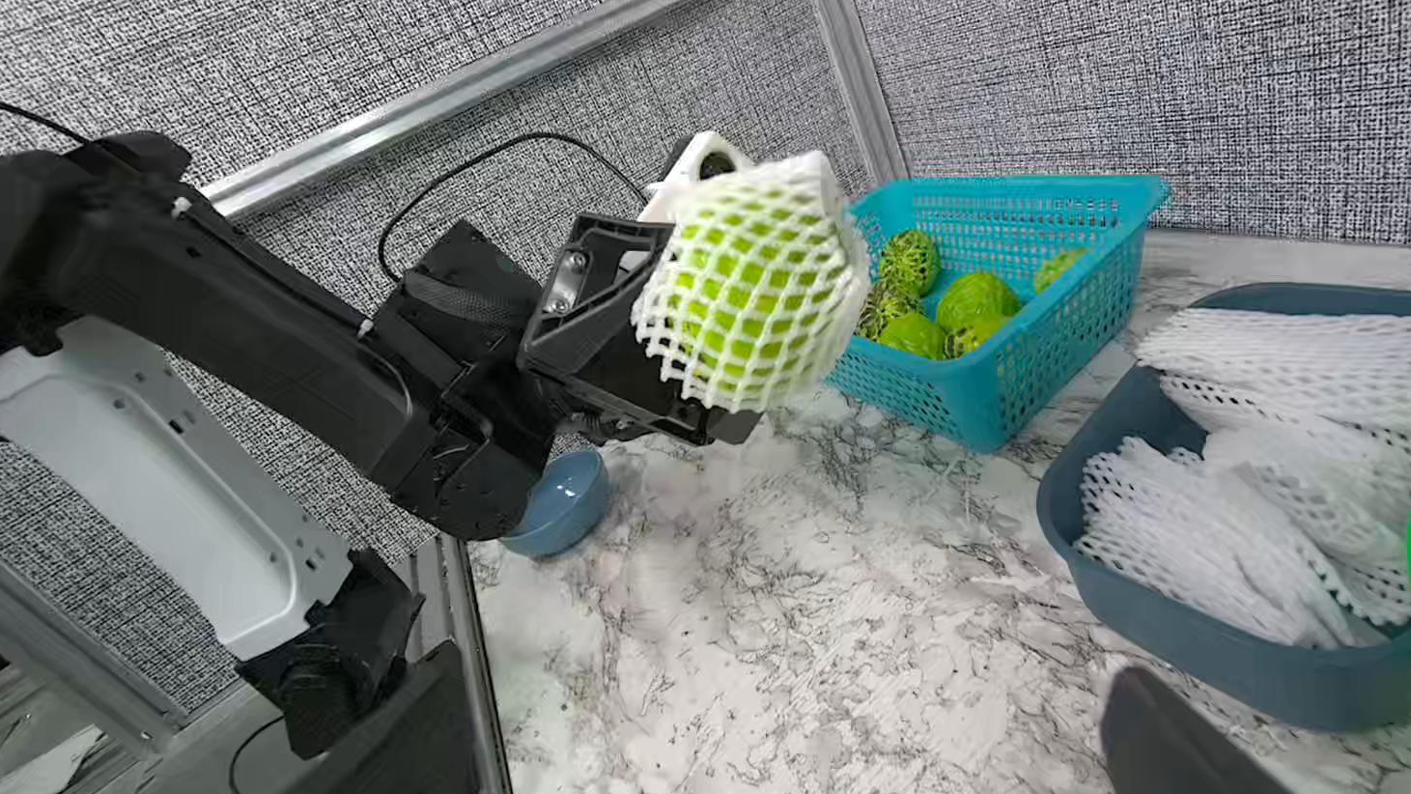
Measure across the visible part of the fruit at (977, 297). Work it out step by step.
Physical span ≈ 6.6 cm
Opposite edges: (937, 309), (1010, 289)
Span in pixels = sqrt((1010 - 937)^2 + (309 - 289)^2) = 76 px
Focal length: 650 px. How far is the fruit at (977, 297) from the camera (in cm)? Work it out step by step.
Distance = focal length * physical span / span in pixels = 650 * 6.6 / 76 = 56.4 cm
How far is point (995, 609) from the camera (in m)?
0.396
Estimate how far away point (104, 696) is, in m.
0.639
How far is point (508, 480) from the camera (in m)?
0.352
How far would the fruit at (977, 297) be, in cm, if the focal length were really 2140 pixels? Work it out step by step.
Distance = focal length * physical span / span in pixels = 2140 * 6.6 / 76 = 185.8 cm
